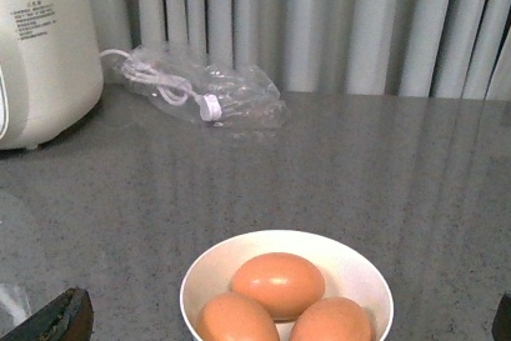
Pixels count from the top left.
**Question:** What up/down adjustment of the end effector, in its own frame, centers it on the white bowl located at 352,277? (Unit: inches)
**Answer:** down: 5.1 inches

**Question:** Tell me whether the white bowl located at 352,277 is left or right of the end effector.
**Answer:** right

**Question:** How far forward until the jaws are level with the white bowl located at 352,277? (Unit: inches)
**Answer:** 6.6 inches

